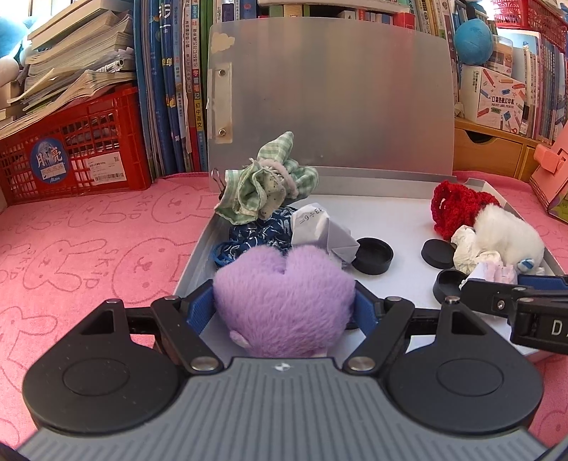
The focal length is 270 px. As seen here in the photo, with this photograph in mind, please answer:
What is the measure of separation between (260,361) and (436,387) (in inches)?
1.76

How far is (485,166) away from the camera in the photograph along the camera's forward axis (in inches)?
12.99

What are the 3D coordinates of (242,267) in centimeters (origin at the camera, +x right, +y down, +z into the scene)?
(-2.1, 2.3, 13.4)

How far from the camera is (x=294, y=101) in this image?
28.5 centimetres

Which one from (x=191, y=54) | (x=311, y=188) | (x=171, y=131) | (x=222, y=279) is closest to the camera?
(x=222, y=279)

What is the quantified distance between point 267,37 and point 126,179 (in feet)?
0.833

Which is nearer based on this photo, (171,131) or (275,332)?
(275,332)

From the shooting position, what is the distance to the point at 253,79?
27.3 centimetres

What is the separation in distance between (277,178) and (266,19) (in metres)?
0.220

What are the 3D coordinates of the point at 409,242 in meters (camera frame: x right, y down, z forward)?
(0.109, 0.017, 0.212)

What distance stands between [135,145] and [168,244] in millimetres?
158

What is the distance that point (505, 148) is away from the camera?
313mm

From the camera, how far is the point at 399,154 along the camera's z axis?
0.982 feet

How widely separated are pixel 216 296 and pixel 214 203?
0.165 m

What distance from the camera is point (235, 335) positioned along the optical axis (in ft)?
0.384

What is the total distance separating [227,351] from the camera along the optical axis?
0.436 feet

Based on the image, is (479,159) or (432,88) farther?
(479,159)

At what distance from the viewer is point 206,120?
302 millimetres

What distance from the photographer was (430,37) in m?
0.240

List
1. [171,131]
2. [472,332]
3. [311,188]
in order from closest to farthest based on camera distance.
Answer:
[472,332], [311,188], [171,131]

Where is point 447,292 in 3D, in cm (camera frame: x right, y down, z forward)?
(11.3, 4.8, 15.4)

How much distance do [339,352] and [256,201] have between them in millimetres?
109

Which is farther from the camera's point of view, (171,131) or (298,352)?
(171,131)
